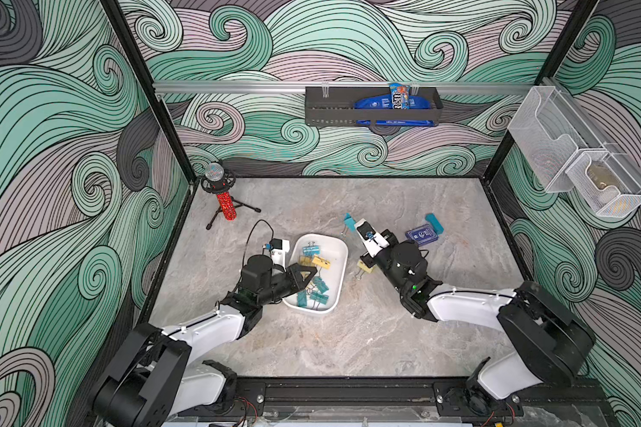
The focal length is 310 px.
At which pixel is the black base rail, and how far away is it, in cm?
(242, 396), 74.3 cm
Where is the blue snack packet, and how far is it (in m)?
(399, 92), 0.921 m
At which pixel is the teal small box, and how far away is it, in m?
(437, 227), 1.066 m
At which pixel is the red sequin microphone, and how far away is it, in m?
(217, 180), 0.876 m
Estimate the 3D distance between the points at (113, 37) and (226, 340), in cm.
83.1
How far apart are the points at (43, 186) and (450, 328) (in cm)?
101.1
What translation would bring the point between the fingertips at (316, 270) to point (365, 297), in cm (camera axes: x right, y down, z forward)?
14.3, 9.5, 7.2
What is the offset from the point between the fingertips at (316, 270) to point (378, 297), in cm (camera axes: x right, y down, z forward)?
18.1, 9.5, 7.1
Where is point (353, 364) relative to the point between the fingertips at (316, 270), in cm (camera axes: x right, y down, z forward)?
9.7, 23.3, -4.4
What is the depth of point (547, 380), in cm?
45.8
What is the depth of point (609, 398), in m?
0.745
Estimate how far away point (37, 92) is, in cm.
61.0
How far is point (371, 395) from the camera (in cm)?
76.0
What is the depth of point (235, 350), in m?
0.823
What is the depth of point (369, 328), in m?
0.863
